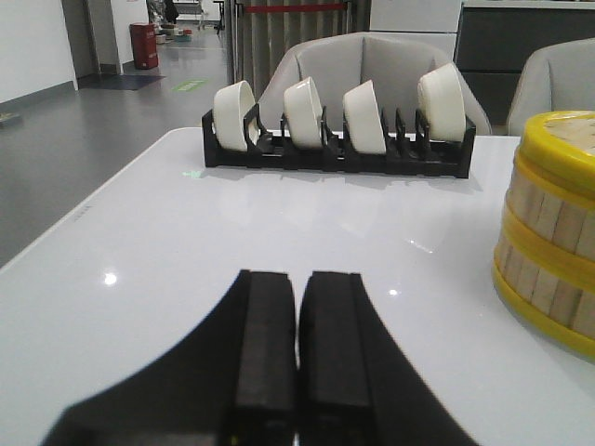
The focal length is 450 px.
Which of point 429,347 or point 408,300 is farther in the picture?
point 408,300

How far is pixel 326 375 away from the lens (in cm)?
7.7

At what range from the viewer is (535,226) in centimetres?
36.6

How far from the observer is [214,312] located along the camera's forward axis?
0.306ft

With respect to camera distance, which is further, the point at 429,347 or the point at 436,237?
the point at 436,237

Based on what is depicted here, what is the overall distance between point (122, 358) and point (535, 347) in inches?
12.50

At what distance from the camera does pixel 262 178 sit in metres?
0.674

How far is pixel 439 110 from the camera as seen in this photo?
0.645m

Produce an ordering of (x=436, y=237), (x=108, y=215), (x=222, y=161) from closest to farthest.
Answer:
(x=436, y=237), (x=108, y=215), (x=222, y=161)

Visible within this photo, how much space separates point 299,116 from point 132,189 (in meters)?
0.260

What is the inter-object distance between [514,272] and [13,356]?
1.342ft

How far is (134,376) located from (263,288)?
0.038m

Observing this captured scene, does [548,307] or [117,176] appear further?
[117,176]

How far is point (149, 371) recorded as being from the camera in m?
0.073

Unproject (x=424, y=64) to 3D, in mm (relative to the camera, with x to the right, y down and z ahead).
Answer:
(265, -289, 962)

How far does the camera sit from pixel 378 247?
49.7 centimetres

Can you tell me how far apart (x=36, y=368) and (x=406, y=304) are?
29.8 centimetres

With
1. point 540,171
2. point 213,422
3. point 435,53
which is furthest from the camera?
point 435,53

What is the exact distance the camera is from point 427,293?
0.423m

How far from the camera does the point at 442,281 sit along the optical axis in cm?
43.9

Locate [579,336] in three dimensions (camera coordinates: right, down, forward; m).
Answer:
(0.213, 0.102, 0.348)

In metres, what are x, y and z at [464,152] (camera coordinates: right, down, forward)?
(0.240, -0.072, 0.662)

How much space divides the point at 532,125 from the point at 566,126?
0.083ft
